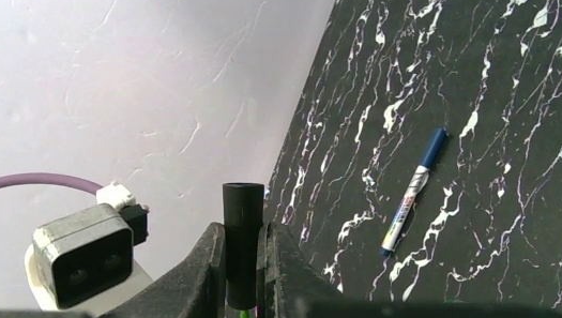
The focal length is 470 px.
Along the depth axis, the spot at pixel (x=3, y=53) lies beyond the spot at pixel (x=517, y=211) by 26.2cm.
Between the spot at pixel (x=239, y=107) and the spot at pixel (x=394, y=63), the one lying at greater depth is the spot at pixel (x=239, y=107).
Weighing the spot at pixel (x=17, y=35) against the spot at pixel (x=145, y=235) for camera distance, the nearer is the spot at pixel (x=145, y=235).
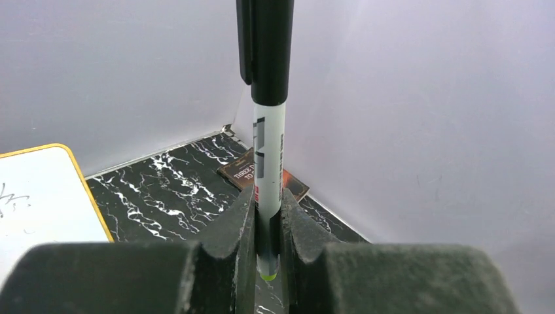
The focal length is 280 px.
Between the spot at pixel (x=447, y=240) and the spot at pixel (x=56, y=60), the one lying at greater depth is the spot at pixel (x=447, y=240).
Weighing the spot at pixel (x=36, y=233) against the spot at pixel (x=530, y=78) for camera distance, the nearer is the spot at pixel (x=36, y=233).
